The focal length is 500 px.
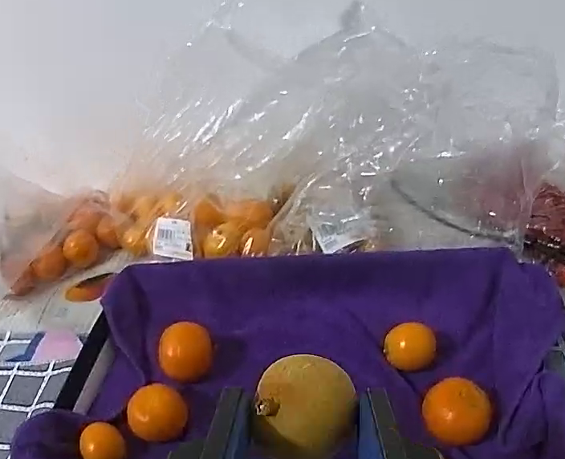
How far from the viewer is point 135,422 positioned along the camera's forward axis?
296 mm

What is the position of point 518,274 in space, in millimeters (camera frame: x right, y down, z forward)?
(171, 30, 330)

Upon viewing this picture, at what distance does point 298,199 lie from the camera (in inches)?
16.27

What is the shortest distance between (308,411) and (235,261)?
0.974 feet

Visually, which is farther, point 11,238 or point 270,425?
point 11,238

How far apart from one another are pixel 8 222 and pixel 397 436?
1.421ft

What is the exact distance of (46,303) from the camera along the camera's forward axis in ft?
1.512

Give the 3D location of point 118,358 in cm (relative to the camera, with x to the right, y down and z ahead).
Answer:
(-13.2, 10.0, 37.1)

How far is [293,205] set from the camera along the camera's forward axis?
1.358 feet

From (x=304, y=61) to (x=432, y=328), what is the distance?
0.852 ft

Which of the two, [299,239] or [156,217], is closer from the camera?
[299,239]

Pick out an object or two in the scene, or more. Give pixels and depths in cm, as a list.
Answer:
- yellow fruit [305, 410]: 11.0 cm

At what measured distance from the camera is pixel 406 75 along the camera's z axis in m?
0.292

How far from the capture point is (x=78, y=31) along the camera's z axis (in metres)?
0.466

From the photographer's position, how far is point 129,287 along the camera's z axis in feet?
1.345

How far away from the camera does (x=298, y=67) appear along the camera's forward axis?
43.4cm

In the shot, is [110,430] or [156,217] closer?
[110,430]

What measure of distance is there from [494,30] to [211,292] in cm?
35.8
